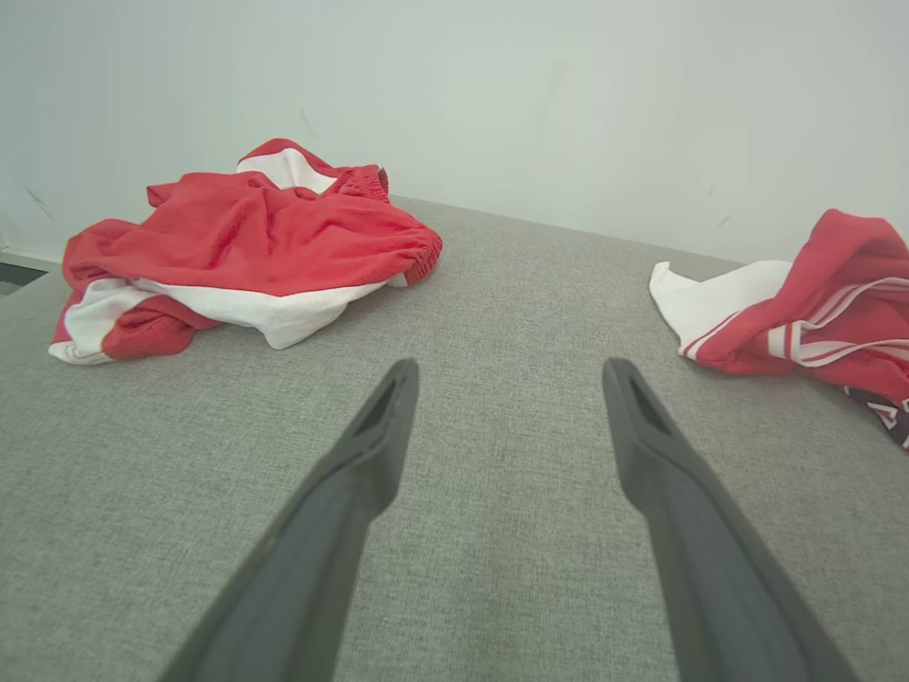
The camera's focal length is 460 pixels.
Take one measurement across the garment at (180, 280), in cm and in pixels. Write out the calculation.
Physical size ≈ 19.9 cm
Endpoints: (57, 328), (388, 201)
Apparent size = √((388 − 57)² + (328 − 201)²) = 355 px
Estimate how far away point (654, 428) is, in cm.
8.4
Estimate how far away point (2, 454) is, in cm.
18.2
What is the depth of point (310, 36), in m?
0.542
